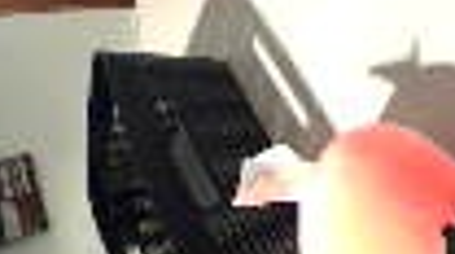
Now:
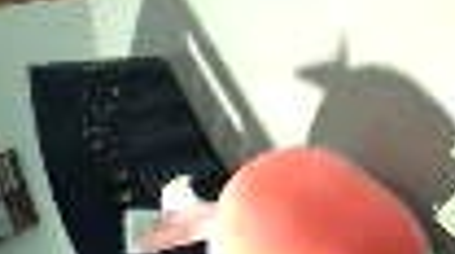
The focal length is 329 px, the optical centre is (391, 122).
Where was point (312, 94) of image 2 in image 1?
[382, 90]
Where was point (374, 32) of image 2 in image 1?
[447, 32]
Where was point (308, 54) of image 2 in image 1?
[381, 53]
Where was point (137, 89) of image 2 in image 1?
[200, 84]
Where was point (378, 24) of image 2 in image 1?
[453, 23]
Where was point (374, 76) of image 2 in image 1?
[445, 75]
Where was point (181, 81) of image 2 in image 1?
[241, 81]
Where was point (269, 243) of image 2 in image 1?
[375, 194]
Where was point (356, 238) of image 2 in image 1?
[448, 193]
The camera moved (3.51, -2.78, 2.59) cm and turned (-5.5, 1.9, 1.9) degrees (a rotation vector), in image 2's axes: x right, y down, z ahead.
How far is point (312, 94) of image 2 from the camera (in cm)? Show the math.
Same point in image 1: (382, 90)
Lens distortion: small
With the camera's turn undone = (382, 90) rotated by (5.5, -1.9, -1.9) degrees = (369, 58)
Parallax in x = 369 − 312 = 57 px
Pixels from centre = 369 − 391 = -22 px
Depth = (focal length × move right − pixels from centre × move ahead) ÷ parallax = (329 × 3.51 − (-22) × 2.59) ÷ 57 = (1154.79 − (-56.98)) ÷ 57 = 1211.77 ÷ 57 = 21.3 cm
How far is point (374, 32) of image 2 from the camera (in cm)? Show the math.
Same point in image 1: (447, 32)
Lens distortion: small
With the camera's turn undone = (447, 32) rotated by (5.5, -1.9, -1.9) degrees = (434, -4)
Parallax in x = 434 − 374 = 60 px
Pixels from centre = 434 − 391 = 43 px
Depth = (focal length × move right − pixels from centre × move ahead) ÷ parallax = (329 × 3.51 − 43 × 2.59) ÷ 60 = (1154.79 − 111.37) ÷ 60 = 1043.42 ÷ 60 = 17.4 cm
